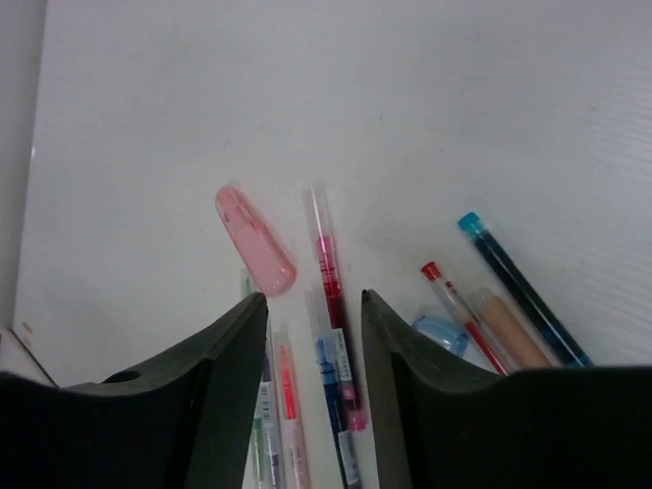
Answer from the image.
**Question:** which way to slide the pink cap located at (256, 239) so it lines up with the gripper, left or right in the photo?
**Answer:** right

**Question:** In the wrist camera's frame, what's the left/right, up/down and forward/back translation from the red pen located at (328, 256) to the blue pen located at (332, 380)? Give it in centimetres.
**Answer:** right: 0.2 centimeters, down: 7.3 centimeters and forward: 0.1 centimeters

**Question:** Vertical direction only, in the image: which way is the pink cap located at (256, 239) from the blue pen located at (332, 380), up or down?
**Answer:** up

